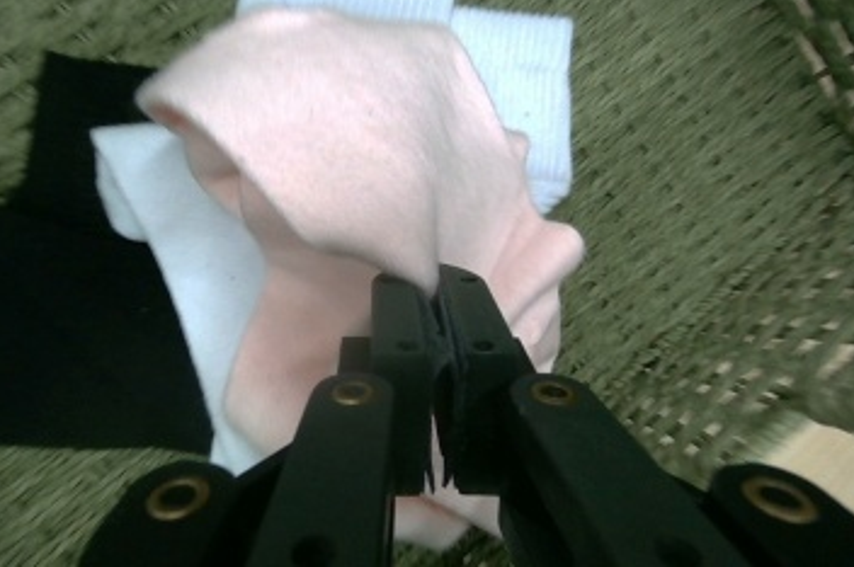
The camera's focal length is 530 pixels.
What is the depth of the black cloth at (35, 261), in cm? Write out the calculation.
Physical size ≈ 9.7 cm
Opposite edges: (35, 122), (35, 444)
Size in pixels = 444 − 122 = 322 px
Distance = focal length × physical size ÷ size in pixels = 530 × 9.7 ÷ 322 = 16.0 cm
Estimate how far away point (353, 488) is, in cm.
5.5
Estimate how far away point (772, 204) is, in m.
0.22
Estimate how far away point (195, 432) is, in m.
0.17
